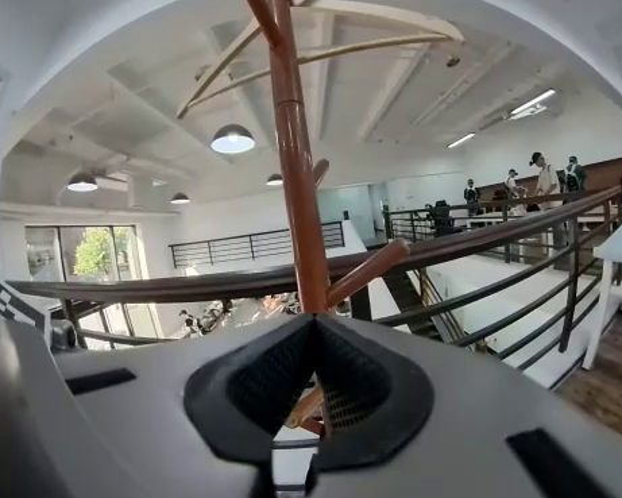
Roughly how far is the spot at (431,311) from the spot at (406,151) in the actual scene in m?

About 6.26 m

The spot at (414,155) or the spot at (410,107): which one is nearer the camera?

The spot at (410,107)

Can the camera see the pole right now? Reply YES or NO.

YES

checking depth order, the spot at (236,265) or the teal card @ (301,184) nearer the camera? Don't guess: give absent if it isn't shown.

absent

